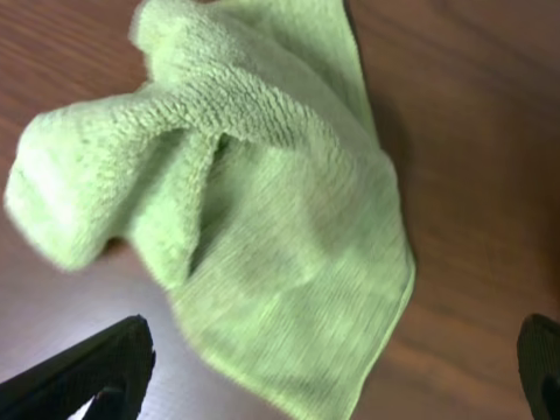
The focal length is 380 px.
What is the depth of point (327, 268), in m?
0.221
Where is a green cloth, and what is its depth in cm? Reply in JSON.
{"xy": [222, 167], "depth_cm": 21.6}
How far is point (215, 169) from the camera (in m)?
0.216
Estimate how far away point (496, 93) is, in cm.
25.3
